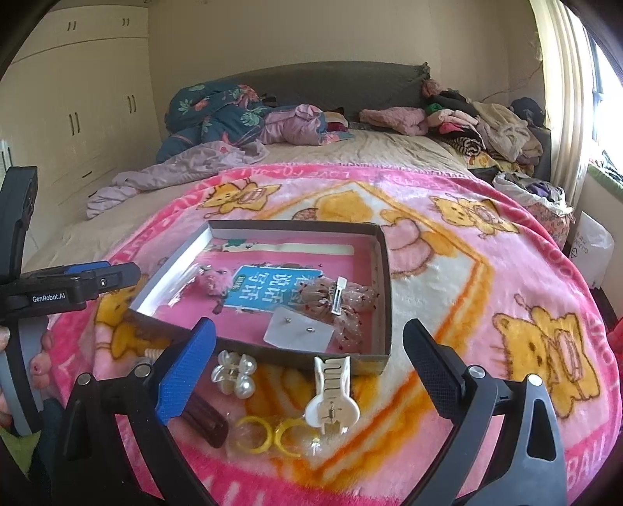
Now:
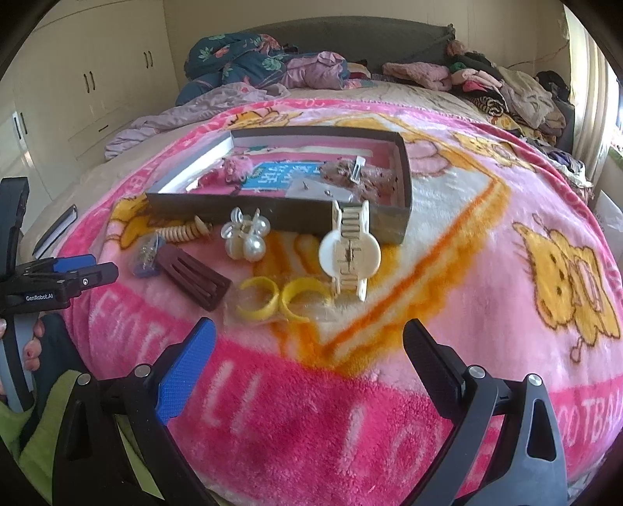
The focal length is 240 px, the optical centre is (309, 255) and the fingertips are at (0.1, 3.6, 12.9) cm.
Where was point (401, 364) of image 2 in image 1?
[377, 481]
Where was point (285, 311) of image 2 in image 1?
[279, 449]
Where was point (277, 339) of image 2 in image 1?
[274, 465]
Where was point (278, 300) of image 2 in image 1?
[271, 440]
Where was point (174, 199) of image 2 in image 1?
[159, 324]
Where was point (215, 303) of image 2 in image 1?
[218, 443]
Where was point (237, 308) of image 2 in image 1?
[237, 444]
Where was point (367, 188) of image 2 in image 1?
[349, 317]
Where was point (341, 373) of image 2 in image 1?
[329, 491]
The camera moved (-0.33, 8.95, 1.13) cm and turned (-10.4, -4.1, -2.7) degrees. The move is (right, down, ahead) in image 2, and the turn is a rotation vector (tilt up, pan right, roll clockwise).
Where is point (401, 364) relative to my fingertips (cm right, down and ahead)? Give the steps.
Match in image 1: (377, 481)
Lens distortion: too large to triangulate
Estimated depth ≈ 13.8 cm
Right of the camera ≈ 6.0 cm
Down from the camera ≈ 7.2 cm
Offset = (right, down, depth) − fingertips = (6.0, 7.2, 13.8) − (0.1, 3.6, 12.9) = (5.9, 3.6, 0.9) cm
Would closing now pinch that exact spot? no
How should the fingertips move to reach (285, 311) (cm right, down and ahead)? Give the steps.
Match in image 1: (279, 449)
Lens distortion: too large to triangulate
Estimated depth ≈ 16.8 cm
Right of the camera = (x − centre x) × depth / focal length = (285 − 309) × 16.8 / 240 = -1.7 cm
Down from the camera = (y − centre y) × depth / focal length = (311 − 255) × 16.8 / 240 = 3.9 cm
Offset = (right, down, depth) − fingertips = (-1.7, 3.9, 16.8) − (0.1, 3.6, 12.9) = (-1.8, 0.3, 3.9) cm
Would closing now pinch that exact spot? no
